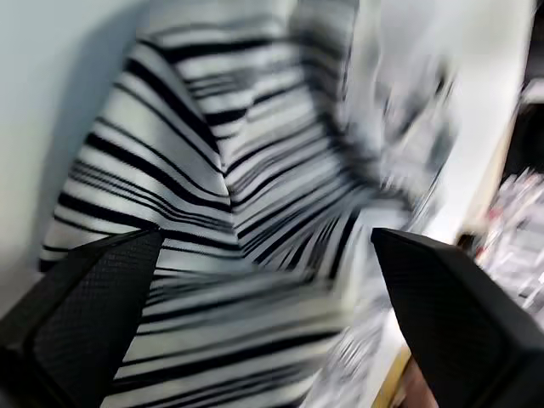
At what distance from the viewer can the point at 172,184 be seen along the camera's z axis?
9.0cm

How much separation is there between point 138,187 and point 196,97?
34 millimetres

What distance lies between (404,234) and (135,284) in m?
0.087

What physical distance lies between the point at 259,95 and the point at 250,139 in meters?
0.016

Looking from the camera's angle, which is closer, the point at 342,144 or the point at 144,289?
the point at 144,289

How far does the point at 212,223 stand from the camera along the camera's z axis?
10.5cm

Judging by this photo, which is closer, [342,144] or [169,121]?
[169,121]

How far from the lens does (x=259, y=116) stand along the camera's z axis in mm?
101

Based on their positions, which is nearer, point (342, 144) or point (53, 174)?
point (53, 174)

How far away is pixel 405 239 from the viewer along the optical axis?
3.12 inches

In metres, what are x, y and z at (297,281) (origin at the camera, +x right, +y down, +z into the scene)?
(0.012, 0.027, 0.111)

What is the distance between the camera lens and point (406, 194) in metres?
0.201

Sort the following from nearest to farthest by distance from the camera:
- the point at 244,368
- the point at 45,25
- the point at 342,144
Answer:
the point at 45,25
the point at 244,368
the point at 342,144

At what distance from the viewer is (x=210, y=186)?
0.319 feet

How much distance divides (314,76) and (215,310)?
0.359ft

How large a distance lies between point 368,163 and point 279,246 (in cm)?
7.3

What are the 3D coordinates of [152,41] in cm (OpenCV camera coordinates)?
(-3.4, -5.1, 7.4)

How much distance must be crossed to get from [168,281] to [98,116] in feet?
0.211

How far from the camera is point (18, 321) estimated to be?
48 mm

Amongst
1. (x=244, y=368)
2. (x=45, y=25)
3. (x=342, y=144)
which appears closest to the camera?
(x=45, y=25)

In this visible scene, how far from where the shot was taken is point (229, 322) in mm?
97

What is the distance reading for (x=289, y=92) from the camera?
0.353ft

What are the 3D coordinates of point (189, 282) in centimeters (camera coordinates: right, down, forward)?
(-3.5, 2.7, 11.2)
